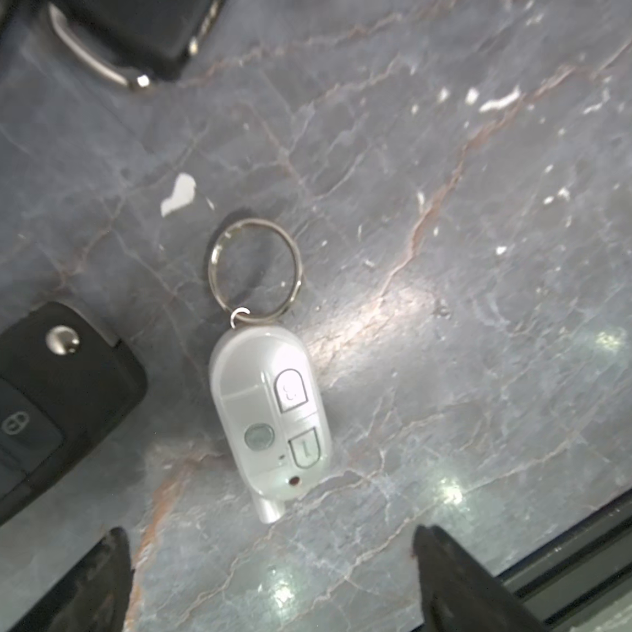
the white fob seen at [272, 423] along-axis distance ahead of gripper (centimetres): 2.2
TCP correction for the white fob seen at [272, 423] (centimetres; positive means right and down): (0.0, -1.9)
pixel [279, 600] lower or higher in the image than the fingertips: lower
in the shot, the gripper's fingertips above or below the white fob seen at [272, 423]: below
